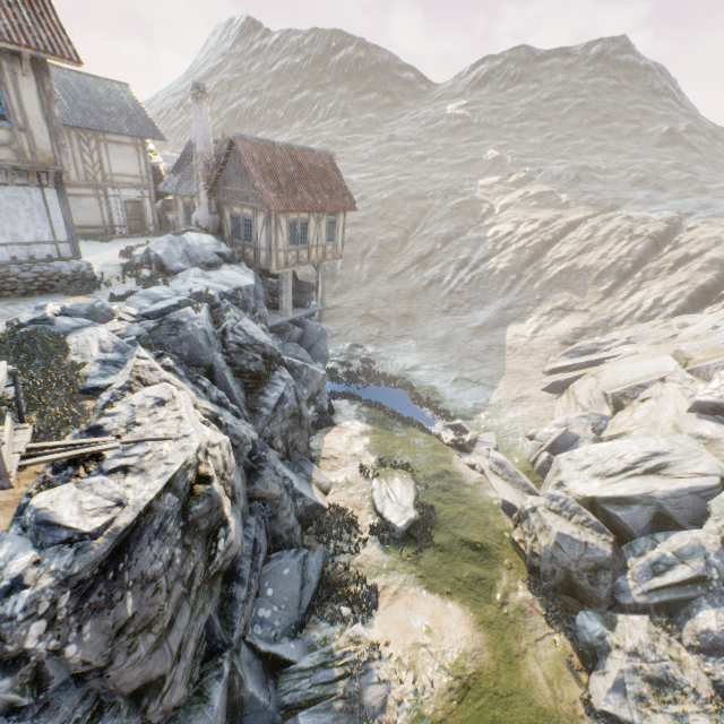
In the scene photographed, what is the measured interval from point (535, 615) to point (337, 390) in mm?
18524

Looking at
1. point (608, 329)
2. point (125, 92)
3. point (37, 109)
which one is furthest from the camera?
point (608, 329)

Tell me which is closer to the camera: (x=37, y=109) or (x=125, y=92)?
(x=37, y=109)

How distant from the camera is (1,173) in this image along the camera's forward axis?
11.3m

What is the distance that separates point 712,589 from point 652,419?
9.47 meters

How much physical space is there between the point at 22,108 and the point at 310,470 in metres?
15.2

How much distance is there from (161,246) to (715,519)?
24069 mm

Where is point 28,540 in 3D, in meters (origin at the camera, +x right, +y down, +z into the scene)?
(-4.12, 2.20, 4.47)

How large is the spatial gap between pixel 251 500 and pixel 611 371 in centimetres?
2464

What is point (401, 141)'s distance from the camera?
251 ft

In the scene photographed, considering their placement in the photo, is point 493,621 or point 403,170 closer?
point 493,621

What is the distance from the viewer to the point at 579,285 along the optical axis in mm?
36312

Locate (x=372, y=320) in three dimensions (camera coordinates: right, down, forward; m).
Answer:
(1.10, -4.24, 37.16)

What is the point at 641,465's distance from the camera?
51.5ft

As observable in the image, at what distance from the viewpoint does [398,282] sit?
4206 centimetres

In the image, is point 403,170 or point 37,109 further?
point 403,170

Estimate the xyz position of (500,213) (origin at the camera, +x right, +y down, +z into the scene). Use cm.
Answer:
(1964, -2109, 5131)

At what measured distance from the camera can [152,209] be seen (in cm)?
2439

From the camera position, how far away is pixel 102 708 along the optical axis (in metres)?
4.84

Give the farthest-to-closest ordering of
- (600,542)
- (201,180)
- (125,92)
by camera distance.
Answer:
(125,92) > (201,180) > (600,542)

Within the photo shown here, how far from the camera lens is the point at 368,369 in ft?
100

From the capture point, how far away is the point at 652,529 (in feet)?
45.7

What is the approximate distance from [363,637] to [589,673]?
24.0 ft
